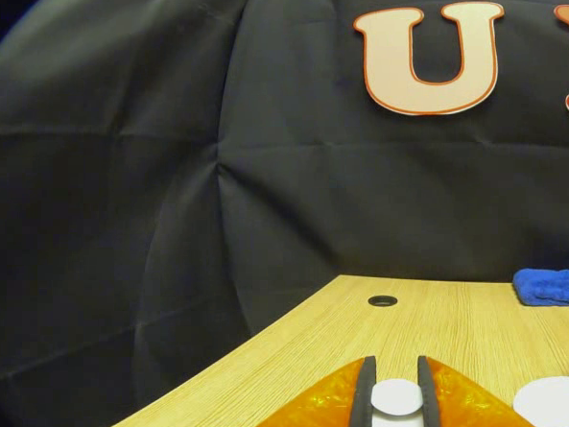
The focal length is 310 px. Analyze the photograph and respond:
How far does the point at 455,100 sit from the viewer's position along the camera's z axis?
487mm

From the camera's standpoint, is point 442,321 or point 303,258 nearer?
point 442,321

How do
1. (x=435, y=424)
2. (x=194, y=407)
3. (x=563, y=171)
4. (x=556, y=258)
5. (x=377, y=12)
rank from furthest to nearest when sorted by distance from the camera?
(x=377, y=12)
(x=556, y=258)
(x=563, y=171)
(x=194, y=407)
(x=435, y=424)

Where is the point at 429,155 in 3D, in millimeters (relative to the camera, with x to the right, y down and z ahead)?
(275, -133, 541)

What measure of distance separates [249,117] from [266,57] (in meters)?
0.176

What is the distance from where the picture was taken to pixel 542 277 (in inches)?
16.74

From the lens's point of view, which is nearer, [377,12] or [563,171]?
[563,171]

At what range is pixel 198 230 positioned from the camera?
0.665m

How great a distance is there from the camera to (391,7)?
51.4cm

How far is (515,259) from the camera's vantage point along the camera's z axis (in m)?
0.492

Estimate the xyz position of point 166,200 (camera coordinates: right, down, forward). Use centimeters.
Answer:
(-24.3, -3.3, 59.4)

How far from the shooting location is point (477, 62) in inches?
17.41

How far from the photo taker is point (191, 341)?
2.024 feet

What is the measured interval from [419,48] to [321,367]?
0.664 metres

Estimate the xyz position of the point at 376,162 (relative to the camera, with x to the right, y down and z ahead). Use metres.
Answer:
(0.183, -0.120, 0.600)

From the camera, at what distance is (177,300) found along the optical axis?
60.7cm

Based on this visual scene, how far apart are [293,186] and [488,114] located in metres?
0.441

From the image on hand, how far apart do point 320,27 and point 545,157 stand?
0.596 m

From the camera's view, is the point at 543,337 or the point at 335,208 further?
the point at 335,208

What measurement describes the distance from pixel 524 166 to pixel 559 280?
26.8 cm

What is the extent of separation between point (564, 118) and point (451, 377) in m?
0.593

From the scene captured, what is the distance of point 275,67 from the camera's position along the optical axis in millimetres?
657

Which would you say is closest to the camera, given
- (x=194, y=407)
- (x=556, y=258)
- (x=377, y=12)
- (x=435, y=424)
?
(x=435, y=424)
